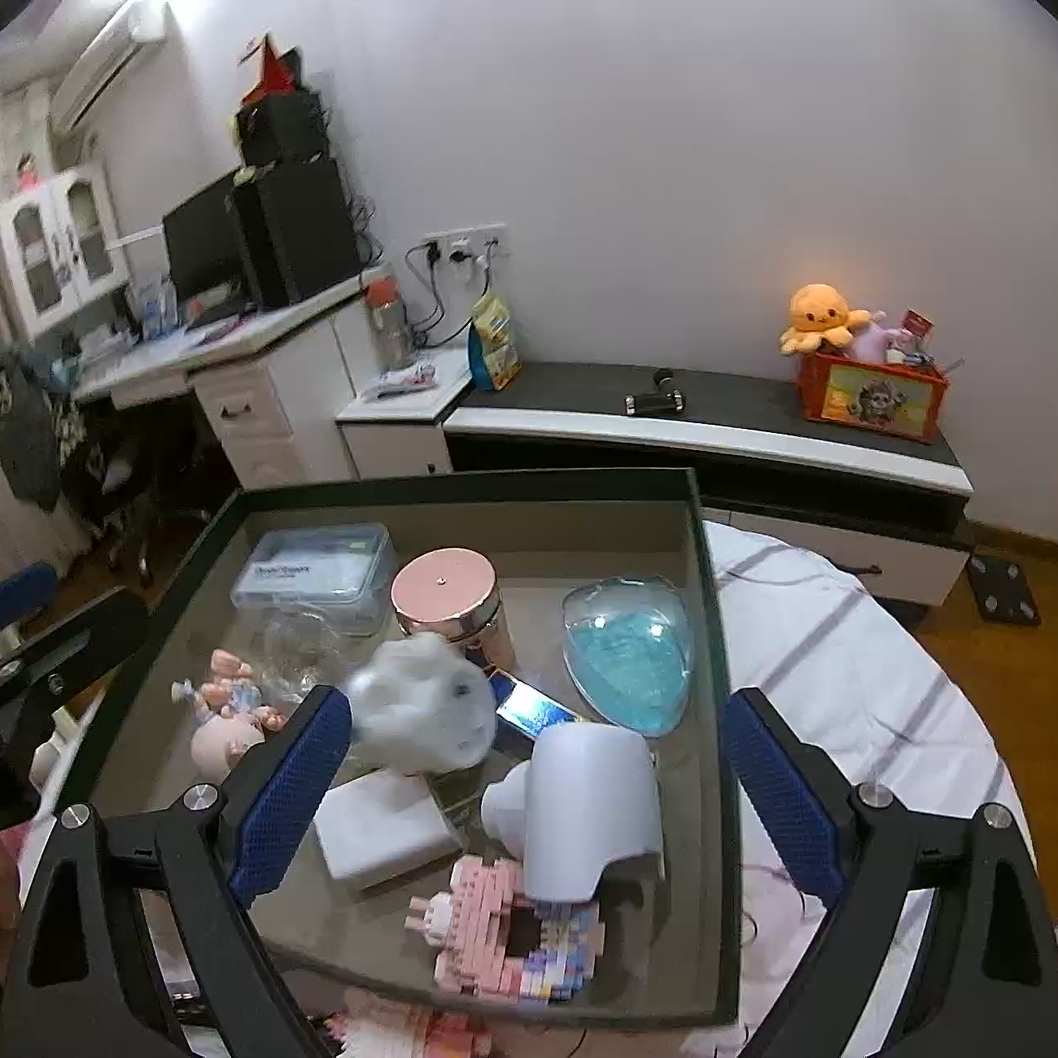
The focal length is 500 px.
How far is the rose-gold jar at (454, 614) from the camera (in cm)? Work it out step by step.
Physical size ≈ 4.1 cm
Edge pixels: (402, 627), (501, 604)
Size in pixels = √((501 − 402)² + (627 − 604)²) = 102 px
Depth = focal length × physical size / size in pixels = 500 × 4.1 / 102 = 20.1 cm
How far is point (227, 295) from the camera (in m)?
1.32
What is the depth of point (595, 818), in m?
0.13
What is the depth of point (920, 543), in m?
0.82
